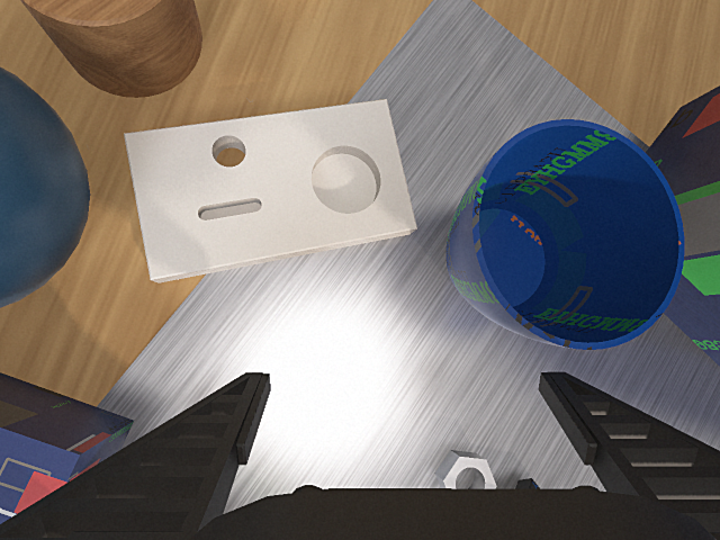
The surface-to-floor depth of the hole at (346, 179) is 7 mm.
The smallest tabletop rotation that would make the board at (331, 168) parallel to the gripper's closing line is 13°.
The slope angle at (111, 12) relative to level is 1°.
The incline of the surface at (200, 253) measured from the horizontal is 0°.
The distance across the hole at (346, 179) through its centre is 23 mm.
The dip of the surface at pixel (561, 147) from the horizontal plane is 82°.
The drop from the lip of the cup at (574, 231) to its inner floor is 47 mm.
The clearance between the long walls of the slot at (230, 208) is 5 mm.
